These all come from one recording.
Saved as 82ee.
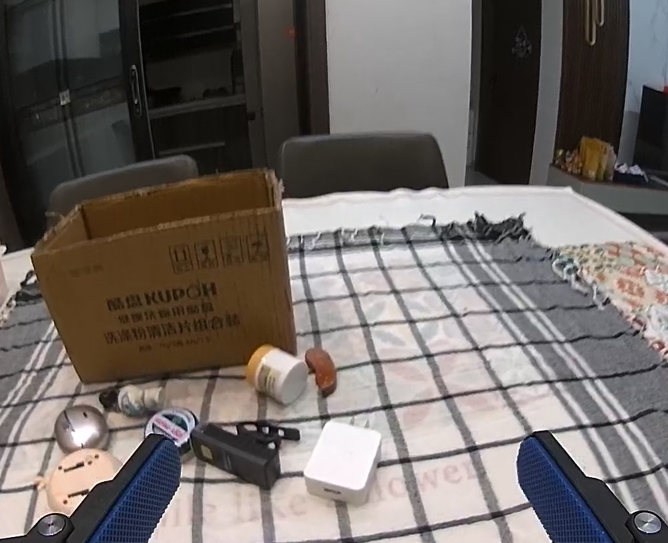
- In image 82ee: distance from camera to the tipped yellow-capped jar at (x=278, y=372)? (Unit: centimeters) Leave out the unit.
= 32.1
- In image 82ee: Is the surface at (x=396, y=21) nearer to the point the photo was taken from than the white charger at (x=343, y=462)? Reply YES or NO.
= NO
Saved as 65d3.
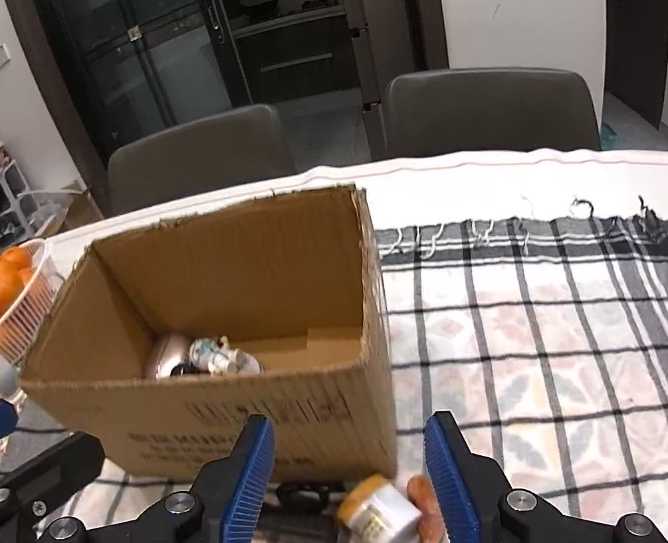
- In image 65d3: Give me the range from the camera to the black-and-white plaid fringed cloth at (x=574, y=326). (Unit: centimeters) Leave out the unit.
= 31.9
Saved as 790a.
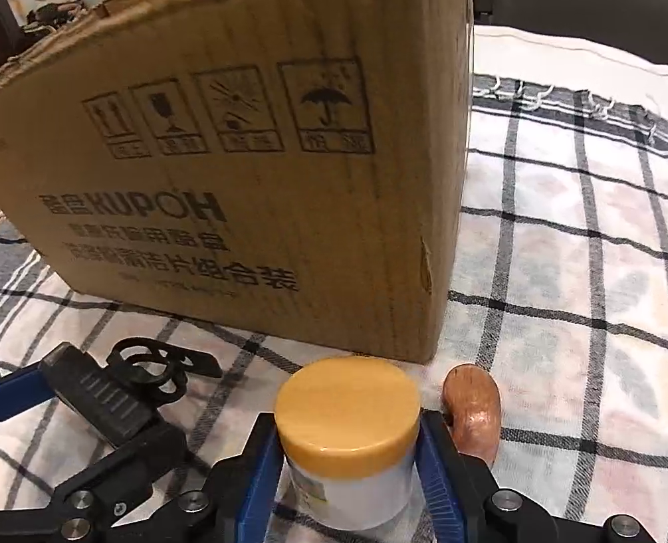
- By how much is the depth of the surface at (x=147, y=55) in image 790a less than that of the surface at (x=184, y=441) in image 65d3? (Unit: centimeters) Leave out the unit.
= 14.4
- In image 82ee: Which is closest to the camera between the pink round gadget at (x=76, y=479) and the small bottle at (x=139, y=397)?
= pink round gadget
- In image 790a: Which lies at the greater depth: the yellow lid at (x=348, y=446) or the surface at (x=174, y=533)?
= yellow lid at (x=348, y=446)
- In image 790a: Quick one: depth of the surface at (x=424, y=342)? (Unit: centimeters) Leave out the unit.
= 15.1
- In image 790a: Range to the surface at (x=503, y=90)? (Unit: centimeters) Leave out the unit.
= 30.8
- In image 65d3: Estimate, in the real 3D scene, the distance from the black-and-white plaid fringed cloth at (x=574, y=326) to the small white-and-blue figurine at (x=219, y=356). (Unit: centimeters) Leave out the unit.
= 31.3
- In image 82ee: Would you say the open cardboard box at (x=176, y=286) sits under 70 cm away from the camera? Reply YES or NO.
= YES
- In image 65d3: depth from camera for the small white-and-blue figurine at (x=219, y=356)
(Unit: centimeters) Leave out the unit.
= 32.9
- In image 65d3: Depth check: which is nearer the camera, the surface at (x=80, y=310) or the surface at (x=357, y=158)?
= surface at (x=80, y=310)
